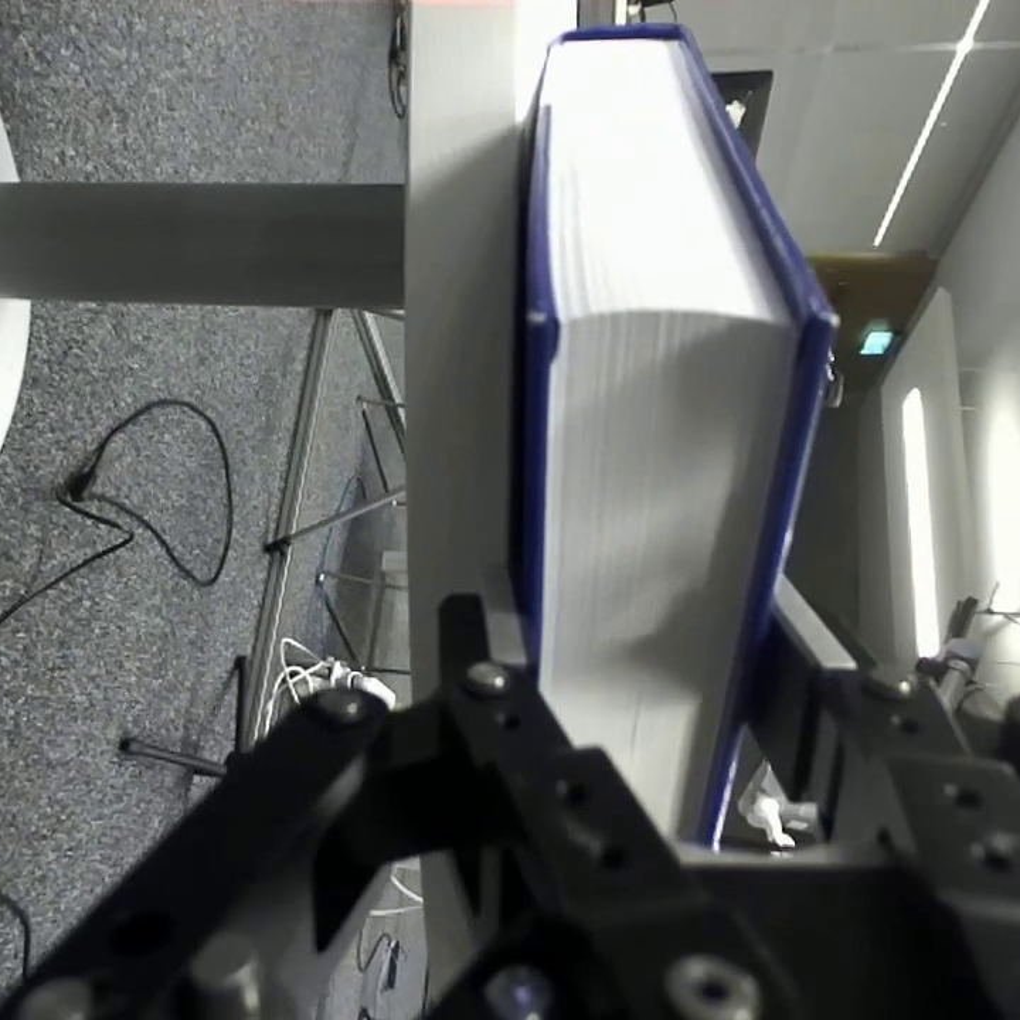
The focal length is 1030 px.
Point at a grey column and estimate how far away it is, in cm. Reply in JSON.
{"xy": [292, 245], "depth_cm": 72.5}
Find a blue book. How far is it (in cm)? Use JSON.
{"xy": [676, 309], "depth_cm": 13.7}
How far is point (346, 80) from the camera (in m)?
2.254
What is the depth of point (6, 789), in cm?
114.4
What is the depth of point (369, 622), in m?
2.459
